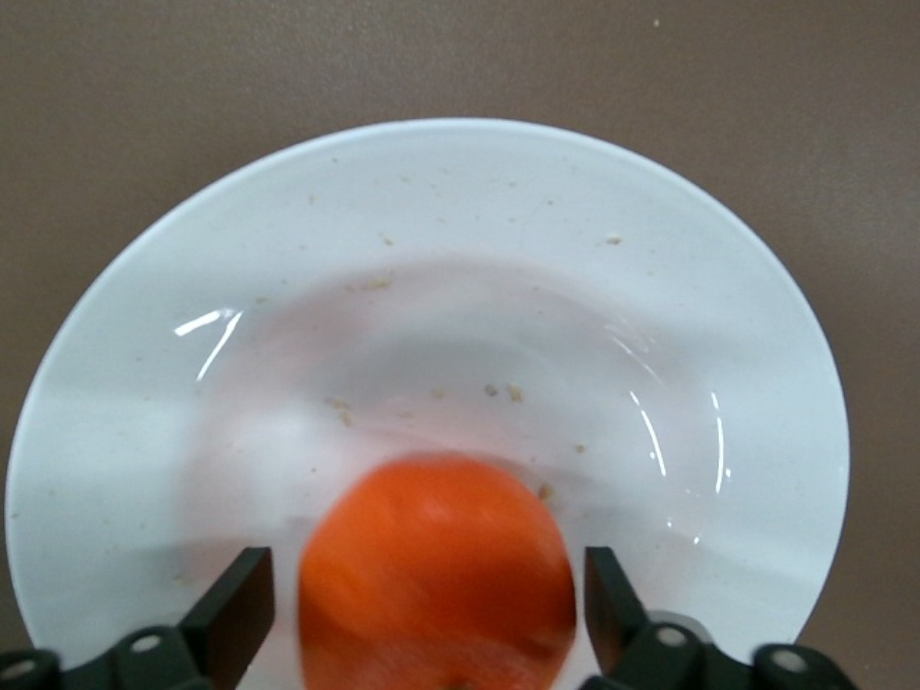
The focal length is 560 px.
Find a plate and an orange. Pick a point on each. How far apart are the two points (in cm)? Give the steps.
Plate: pixel (431, 230), depth ≈ 14.7 cm
Orange: pixel (437, 569), depth ≈ 13.1 cm
Offset in the image plane ≈ 8.3 cm
Depth offset = 14.7 - 13.1 = 1.6 cm
Total distance = √(offset in the image plane² + depth offset²) = √(8.3² + 1.6²) = 8.5 cm
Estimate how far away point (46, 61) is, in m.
0.139
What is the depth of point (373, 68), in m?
0.149
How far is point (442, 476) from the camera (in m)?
0.145
